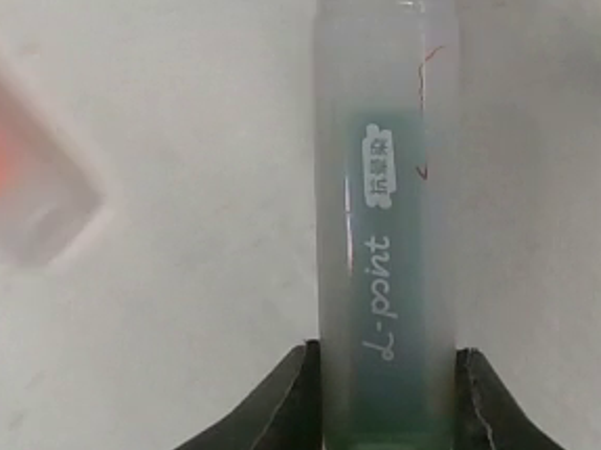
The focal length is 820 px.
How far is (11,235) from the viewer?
200mm

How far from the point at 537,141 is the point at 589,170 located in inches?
0.47

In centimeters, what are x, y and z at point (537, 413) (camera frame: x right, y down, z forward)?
(5.1, 4.1, 17.0)

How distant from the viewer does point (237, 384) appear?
19.0 cm

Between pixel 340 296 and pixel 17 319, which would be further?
pixel 17 319

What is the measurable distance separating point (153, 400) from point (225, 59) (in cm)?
8.0

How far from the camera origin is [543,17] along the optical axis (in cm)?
15.7

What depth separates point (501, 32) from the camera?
0.524ft

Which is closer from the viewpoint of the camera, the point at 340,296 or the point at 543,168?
the point at 340,296

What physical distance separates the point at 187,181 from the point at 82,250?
3.1cm

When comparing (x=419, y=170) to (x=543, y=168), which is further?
(x=543, y=168)

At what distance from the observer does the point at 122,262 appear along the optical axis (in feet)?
0.63

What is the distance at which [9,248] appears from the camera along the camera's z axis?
0.659ft

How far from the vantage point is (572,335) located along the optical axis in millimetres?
165

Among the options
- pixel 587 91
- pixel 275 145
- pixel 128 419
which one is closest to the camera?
pixel 587 91

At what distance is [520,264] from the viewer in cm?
16.6

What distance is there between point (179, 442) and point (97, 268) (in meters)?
0.04

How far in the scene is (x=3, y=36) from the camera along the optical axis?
192 millimetres

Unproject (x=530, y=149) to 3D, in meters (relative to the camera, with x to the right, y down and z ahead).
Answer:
(0.046, -0.015, 0.162)

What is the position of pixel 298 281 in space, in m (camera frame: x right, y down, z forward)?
(0.000, 0.012, 0.181)

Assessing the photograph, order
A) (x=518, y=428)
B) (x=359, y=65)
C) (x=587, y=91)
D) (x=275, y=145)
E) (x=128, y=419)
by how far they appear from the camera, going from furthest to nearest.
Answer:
(x=128, y=419) > (x=275, y=145) > (x=587, y=91) > (x=359, y=65) > (x=518, y=428)

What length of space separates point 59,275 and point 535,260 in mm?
108
